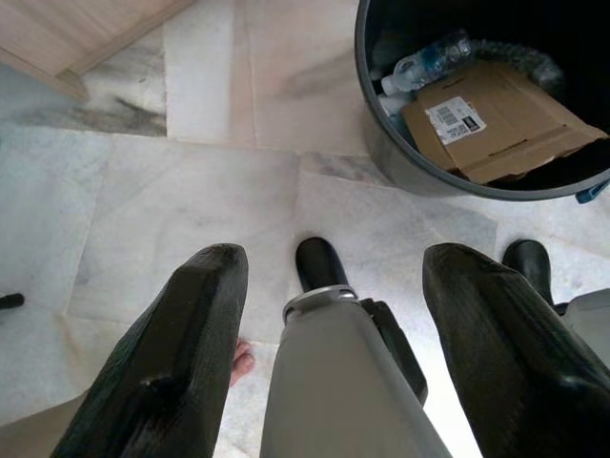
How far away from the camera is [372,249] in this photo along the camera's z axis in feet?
2.055

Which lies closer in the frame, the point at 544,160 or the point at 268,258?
the point at 544,160

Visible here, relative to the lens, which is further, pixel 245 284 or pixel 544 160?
pixel 544 160

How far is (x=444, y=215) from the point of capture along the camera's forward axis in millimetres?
616

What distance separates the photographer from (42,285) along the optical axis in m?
0.668

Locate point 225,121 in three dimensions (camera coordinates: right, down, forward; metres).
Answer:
(-0.141, -0.182, 0.660)

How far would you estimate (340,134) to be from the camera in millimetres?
643

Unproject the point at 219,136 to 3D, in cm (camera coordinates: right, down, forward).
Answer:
(-15.1, -15.5, 65.9)

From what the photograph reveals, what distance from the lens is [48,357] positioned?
2.170 ft

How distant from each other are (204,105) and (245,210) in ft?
0.646

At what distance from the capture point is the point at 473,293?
74 mm

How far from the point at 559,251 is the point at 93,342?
78.3 cm

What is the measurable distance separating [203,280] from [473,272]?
5.4 cm

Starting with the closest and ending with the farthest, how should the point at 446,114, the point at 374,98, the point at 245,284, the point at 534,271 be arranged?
the point at 245,284
the point at 374,98
the point at 446,114
the point at 534,271

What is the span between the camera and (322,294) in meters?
0.294

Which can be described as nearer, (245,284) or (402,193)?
(245,284)

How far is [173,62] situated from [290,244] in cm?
37.8

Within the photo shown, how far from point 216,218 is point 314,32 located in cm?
35.7

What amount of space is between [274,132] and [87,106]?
341mm

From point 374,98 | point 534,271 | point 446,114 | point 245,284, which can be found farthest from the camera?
point 534,271

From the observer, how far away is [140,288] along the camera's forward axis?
65.8 centimetres

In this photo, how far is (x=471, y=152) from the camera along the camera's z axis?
442 millimetres

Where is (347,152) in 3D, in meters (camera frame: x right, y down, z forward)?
(0.066, -0.125, 0.640)
